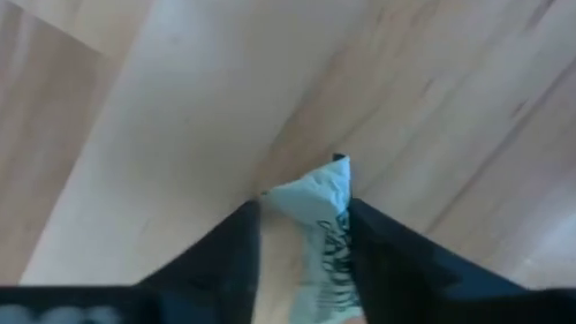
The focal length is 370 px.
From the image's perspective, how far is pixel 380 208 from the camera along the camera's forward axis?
10.7 centimetres

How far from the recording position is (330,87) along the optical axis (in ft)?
0.307

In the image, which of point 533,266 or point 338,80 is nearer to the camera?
point 338,80

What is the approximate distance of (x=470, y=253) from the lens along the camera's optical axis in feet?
0.375

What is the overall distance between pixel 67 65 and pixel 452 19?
94mm

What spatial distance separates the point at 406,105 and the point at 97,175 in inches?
3.32

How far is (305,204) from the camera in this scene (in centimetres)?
9.7

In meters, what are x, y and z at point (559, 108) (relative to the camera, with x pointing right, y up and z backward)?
(0.070, 0.014, -0.099)

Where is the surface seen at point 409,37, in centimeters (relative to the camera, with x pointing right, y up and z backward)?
(2.9, 3.0, -9.0)

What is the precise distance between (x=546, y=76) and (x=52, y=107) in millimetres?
126

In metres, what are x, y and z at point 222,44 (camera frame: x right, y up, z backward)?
(-0.016, 0.028, -0.088)

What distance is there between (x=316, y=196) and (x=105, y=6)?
6.8 cm

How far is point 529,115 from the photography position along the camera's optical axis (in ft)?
0.325

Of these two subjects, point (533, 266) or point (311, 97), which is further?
point (533, 266)

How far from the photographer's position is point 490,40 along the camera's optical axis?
0.300 feet

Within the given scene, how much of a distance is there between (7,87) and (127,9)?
1.47 inches

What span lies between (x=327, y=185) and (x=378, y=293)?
0.089 feet

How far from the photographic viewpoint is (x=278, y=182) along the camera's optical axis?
4.03 inches

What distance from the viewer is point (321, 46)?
0.090 m

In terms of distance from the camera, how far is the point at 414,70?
93 millimetres
